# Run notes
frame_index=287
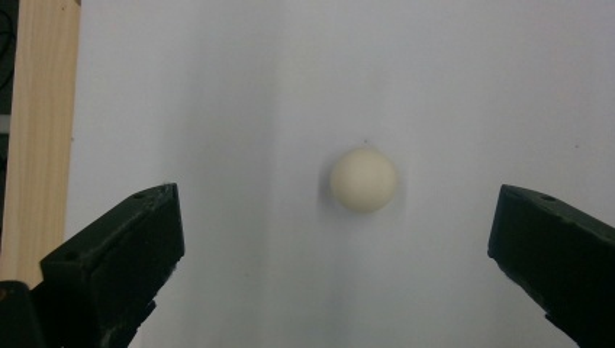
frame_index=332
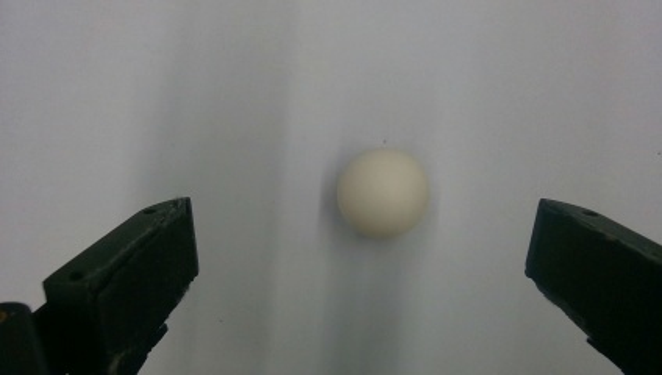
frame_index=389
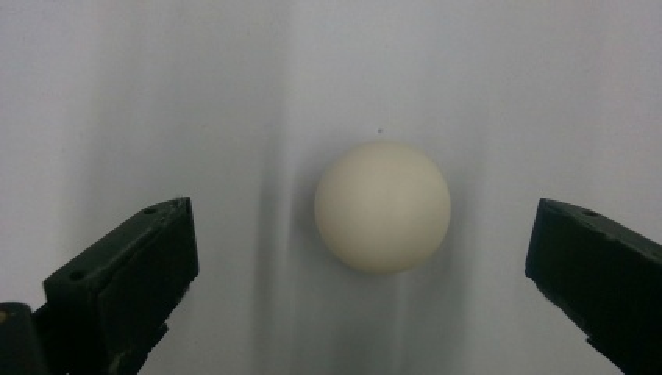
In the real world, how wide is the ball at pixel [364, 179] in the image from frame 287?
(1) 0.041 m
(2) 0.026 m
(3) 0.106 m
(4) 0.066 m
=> (1)
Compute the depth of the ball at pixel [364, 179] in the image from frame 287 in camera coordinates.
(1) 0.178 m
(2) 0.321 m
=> (1)
